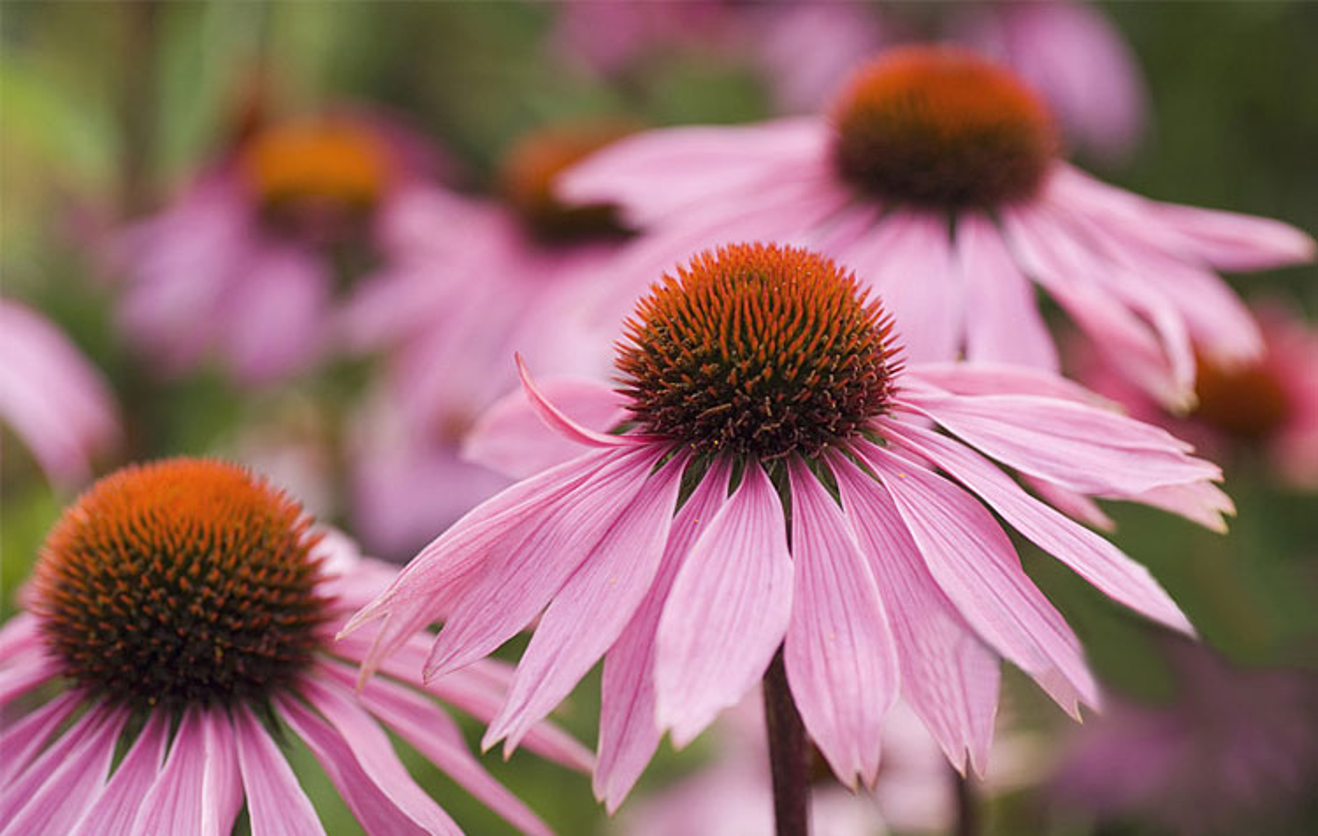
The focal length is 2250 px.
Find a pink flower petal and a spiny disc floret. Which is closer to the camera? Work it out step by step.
Pink flower petal: pixel (638, 654), depth ≈ 23.9 cm
Spiny disc floret: pixel (181, 585), depth ≈ 27.4 cm
Depths: 23.9 < 27.4
Closer to the camera: pink flower petal
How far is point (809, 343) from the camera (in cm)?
26.5
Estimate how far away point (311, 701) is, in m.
0.27
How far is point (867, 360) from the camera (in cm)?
26.7
